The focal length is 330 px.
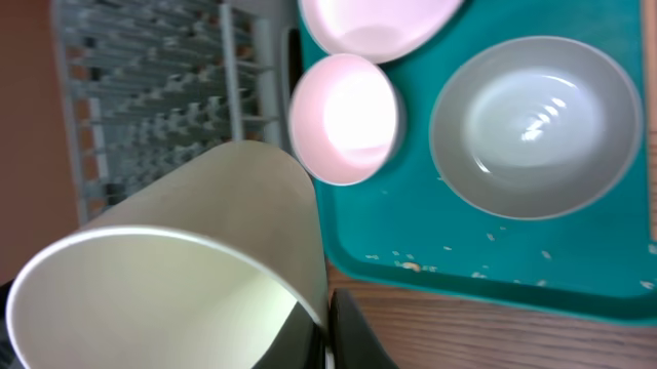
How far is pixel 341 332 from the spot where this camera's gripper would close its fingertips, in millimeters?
29

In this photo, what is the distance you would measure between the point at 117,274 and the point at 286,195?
0.056 metres

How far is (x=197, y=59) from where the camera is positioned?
1.520 feet

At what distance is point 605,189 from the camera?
0.196 metres

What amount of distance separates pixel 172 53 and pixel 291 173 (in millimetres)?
474

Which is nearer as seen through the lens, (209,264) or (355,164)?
(209,264)

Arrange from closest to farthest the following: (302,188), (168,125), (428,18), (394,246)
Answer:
(302,188) → (428,18) → (394,246) → (168,125)

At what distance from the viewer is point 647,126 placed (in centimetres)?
21.5

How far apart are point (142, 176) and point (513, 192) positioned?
0.574 meters

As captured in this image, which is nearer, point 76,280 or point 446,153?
point 76,280

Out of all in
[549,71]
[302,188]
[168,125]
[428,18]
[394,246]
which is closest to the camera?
[302,188]

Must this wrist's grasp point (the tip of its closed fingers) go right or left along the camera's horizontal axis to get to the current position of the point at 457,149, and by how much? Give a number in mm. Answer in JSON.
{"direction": "right", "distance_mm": 108}

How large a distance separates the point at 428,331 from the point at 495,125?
0.209 m

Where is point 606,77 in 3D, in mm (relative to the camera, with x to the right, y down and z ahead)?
(173, -65, 203)

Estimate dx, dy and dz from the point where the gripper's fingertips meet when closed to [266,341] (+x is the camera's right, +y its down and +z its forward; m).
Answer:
(-0.020, 0.021, 0.021)

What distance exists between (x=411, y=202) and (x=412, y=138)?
61 millimetres

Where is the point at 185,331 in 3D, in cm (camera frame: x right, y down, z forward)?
(-4.7, 5.0, 11.2)

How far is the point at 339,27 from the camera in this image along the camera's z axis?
1.122ft

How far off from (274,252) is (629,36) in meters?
0.279

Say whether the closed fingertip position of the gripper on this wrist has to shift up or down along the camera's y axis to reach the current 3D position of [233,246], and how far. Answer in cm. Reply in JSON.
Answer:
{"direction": "up", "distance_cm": 2.3}

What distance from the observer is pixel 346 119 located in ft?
1.136

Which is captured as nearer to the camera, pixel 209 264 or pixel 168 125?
pixel 209 264

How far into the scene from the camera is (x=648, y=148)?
0.216 metres

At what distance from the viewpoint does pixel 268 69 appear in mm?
343

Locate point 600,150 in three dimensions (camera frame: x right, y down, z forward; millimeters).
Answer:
(189, -23, 226)

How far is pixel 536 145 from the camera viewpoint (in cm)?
25.3

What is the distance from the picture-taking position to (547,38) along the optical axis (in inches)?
8.17
